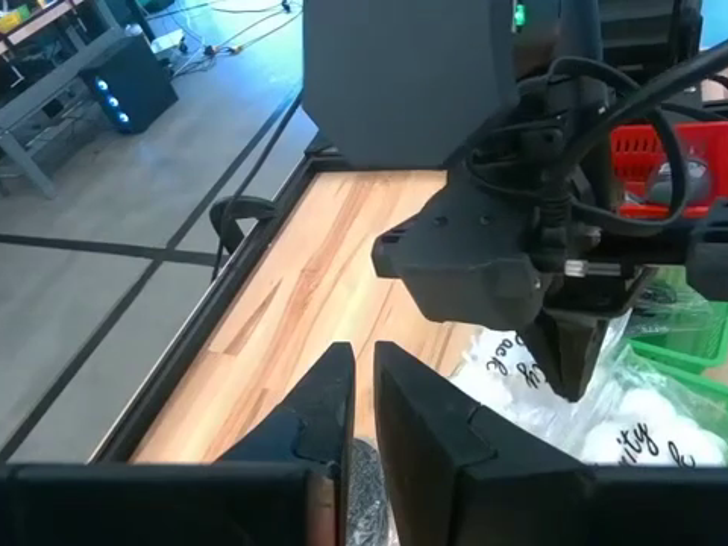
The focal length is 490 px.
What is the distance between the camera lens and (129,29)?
3383 millimetres

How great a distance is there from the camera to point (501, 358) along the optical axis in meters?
0.287

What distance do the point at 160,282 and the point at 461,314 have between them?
6.904 feet

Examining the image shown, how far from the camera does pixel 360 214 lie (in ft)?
1.908

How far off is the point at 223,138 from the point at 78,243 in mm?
1019

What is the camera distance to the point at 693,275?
0.173 meters

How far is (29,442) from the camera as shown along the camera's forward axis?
1633 millimetres

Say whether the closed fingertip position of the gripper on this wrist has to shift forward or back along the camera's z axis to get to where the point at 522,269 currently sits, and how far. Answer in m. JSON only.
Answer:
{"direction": "forward", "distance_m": 0.051}

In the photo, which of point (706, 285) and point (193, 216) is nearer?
point (706, 285)

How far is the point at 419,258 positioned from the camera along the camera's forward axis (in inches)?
7.31

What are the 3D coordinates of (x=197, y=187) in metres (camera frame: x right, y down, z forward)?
(-0.892, -0.459, 2.570)

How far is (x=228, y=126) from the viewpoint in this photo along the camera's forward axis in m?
2.988

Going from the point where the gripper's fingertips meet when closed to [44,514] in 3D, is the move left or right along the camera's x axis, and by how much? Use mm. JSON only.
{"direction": "left", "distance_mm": 24}

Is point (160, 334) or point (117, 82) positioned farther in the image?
point (117, 82)

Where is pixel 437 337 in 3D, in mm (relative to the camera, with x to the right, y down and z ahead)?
(62, 56, 431)

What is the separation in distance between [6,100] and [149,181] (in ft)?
3.437

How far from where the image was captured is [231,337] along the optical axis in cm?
49.9

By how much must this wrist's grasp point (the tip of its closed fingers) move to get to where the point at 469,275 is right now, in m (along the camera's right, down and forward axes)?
(0.035, -0.019, 0.061)

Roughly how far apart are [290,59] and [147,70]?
1.007m

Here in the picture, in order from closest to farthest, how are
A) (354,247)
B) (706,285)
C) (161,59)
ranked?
(706,285)
(354,247)
(161,59)

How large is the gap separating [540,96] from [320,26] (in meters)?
0.091

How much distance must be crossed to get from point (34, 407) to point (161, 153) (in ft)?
5.838

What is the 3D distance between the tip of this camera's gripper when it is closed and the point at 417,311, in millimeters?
350

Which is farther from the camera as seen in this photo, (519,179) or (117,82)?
(117,82)

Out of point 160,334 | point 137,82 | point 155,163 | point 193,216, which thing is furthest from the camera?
point 137,82

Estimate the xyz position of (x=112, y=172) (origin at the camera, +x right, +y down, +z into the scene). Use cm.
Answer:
(-161.5, -64.9, 303.0)

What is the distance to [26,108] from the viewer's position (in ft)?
9.288
